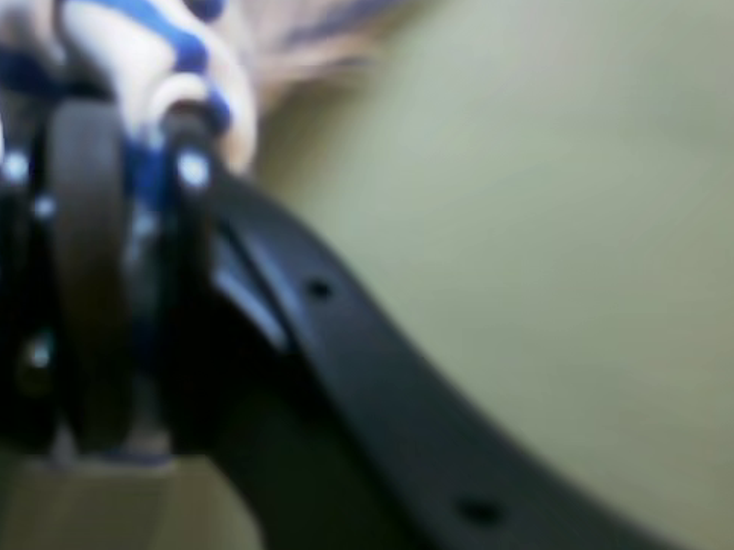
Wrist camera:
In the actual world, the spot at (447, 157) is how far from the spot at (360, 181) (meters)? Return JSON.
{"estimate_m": 0.033}

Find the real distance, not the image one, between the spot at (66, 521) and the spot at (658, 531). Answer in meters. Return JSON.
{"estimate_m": 0.177}

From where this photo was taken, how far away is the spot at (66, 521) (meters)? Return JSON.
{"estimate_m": 0.246}

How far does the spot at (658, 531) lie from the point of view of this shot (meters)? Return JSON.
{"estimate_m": 0.283}

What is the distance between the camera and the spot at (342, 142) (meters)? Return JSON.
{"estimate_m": 0.316}

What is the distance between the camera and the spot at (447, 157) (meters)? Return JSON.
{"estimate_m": 0.321}

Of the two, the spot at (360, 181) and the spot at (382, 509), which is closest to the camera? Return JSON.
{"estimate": "spot at (382, 509)"}

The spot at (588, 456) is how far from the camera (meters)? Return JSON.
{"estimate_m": 0.288}

